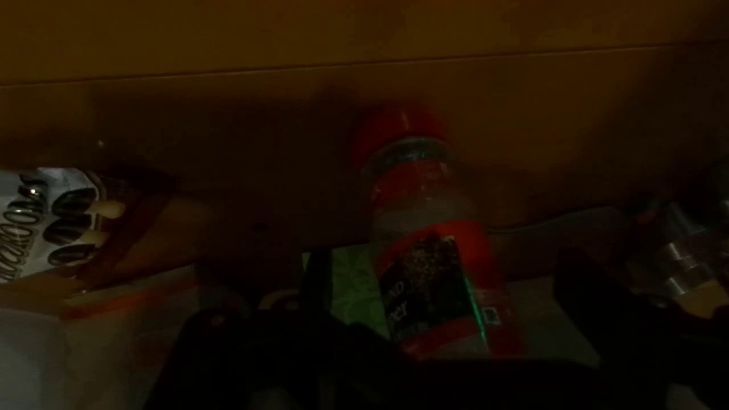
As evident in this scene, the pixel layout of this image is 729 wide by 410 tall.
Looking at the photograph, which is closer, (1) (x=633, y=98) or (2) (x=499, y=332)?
(2) (x=499, y=332)

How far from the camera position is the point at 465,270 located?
0.522ft

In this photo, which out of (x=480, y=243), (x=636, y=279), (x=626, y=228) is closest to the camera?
(x=480, y=243)

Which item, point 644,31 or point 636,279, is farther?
point 636,279

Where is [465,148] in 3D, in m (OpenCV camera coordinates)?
(0.058, -0.035, 0.247)

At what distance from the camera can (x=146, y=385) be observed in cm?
25.8

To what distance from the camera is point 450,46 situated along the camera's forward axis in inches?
7.20

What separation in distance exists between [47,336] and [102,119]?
0.21 meters

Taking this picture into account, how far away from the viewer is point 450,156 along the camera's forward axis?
200 mm

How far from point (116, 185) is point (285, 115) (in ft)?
0.29

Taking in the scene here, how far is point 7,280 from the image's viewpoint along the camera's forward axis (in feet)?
0.67

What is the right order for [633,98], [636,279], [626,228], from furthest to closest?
[636,279]
[626,228]
[633,98]

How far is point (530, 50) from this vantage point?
0.19 metres

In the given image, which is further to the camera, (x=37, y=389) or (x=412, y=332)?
(x=37, y=389)

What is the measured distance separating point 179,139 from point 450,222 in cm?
13.4

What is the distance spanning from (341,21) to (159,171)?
0.12 metres

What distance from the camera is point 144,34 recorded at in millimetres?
154

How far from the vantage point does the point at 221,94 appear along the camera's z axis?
7.22 inches

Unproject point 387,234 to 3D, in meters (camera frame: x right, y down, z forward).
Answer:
(0.009, 0.012, 0.177)

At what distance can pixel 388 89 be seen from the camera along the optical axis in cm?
19.8

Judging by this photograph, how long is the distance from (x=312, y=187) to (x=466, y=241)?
116mm

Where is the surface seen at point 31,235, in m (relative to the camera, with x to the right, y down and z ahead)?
(-0.147, 0.012, 0.183)

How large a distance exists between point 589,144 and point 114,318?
1.090 ft
